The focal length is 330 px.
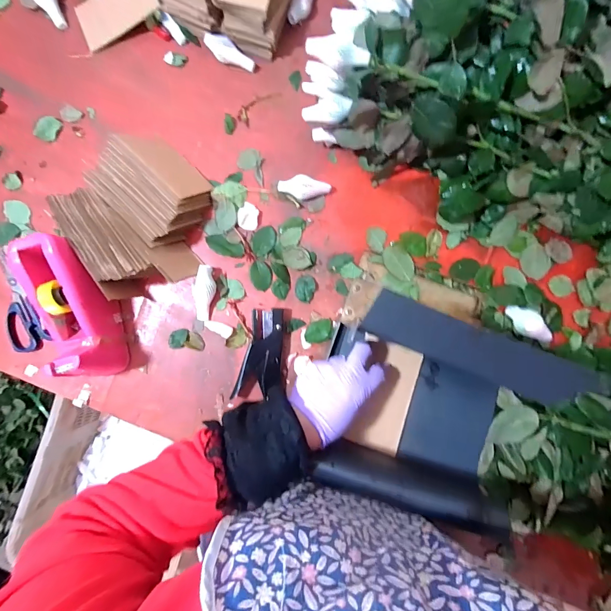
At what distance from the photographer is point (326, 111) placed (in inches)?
18.95

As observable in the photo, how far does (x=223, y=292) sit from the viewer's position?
526 millimetres

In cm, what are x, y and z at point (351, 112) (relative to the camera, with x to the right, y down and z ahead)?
(6.1, -25.6, 44.3)

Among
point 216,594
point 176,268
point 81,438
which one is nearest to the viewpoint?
point 216,594

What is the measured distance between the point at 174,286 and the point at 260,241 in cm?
15.1

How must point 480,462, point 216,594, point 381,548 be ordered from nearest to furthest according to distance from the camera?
point 216,594, point 381,548, point 480,462

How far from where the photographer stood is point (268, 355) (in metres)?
0.505

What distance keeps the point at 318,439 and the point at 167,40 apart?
0.645 meters

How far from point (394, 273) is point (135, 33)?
569mm

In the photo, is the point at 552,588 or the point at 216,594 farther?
the point at 552,588

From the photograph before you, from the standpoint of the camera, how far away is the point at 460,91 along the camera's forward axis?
16.15 inches

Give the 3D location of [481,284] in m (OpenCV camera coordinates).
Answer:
(0.280, -0.033, 0.530)

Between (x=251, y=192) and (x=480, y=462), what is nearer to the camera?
(x=480, y=462)

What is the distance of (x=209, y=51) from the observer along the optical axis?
53.9cm

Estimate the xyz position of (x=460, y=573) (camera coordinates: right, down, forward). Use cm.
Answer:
(11.1, 19.2, 23.9)

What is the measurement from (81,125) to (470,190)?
61.0cm

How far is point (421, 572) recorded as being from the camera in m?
0.245

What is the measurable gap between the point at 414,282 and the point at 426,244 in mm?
66

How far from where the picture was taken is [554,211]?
0.484 m

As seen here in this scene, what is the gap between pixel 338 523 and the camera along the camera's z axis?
0.896 ft

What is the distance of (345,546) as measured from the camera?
246mm

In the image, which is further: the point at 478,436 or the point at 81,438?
the point at 81,438

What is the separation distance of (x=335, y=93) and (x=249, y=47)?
0.587 feet
